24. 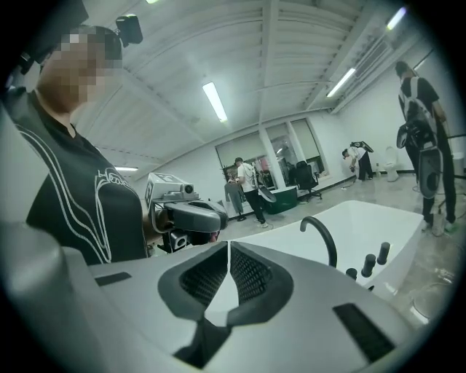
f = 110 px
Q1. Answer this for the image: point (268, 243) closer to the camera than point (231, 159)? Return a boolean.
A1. True

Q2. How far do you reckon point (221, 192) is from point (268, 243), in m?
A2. Roughly 2.85 metres

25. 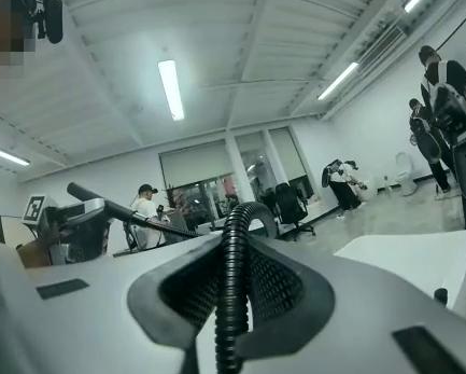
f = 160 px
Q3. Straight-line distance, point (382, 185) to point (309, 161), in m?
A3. Roughly 2.05 metres

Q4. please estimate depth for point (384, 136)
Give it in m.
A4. Roughly 2.76 metres

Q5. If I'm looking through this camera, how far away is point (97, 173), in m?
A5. Roughly 2.98 metres

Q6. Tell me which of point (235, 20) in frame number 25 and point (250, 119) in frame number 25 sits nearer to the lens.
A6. Point (235, 20) in frame number 25

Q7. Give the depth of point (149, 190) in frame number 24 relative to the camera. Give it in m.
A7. Roughly 0.18 metres

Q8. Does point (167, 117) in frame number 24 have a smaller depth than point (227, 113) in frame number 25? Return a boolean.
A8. True

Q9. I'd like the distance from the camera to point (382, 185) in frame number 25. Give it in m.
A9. Roughly 3.24 metres

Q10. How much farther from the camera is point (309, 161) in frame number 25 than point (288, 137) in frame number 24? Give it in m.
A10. 0.67 metres

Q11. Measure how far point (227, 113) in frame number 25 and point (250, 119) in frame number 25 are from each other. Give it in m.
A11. Roughly 0.77 metres

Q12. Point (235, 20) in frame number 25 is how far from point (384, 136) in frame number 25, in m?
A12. Roughly 3.93 metres

